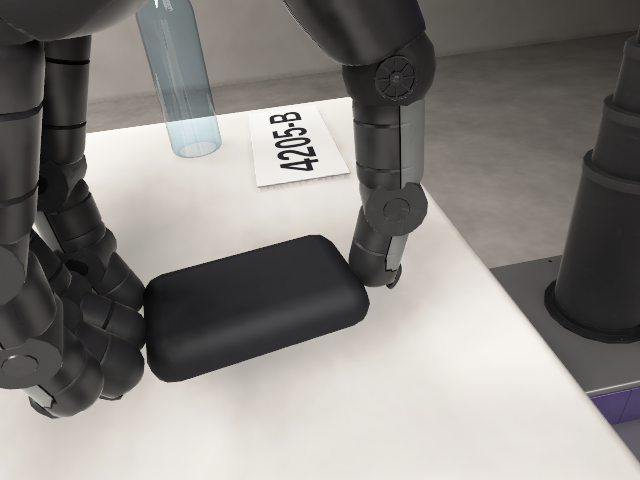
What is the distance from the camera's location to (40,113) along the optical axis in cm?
10.9

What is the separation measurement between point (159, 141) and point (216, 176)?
0.176 metres

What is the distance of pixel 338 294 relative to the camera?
0.746 ft

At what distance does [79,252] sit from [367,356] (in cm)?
19.1

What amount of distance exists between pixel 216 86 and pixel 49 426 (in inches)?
146.03

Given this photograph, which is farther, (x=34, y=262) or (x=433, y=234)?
(x=433, y=234)

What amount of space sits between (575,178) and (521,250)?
0.620 meters

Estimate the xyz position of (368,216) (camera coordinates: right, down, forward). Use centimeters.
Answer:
(2.3, -1.1, 22.1)

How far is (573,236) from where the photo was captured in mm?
884

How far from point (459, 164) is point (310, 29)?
2.140 meters

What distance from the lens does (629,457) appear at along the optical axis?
0.250 meters

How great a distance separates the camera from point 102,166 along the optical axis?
25.28 inches

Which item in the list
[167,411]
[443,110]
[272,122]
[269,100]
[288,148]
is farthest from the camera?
[269,100]

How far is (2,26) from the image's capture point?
0.089m

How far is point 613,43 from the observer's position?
3.738m

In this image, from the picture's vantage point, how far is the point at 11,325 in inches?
5.04

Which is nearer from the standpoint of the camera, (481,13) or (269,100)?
(269,100)

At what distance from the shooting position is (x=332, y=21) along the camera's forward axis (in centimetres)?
17.8

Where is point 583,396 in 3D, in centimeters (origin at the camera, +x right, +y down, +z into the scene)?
(15.7, 9.3, 28.3)

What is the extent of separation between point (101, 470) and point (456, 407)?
208 millimetres

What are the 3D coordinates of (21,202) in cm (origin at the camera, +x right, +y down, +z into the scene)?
(-7.1, -0.9, 11.3)

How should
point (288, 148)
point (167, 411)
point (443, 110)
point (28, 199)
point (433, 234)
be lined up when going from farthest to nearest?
point (443, 110) > point (288, 148) > point (433, 234) > point (167, 411) > point (28, 199)

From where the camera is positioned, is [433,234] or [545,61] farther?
[545,61]
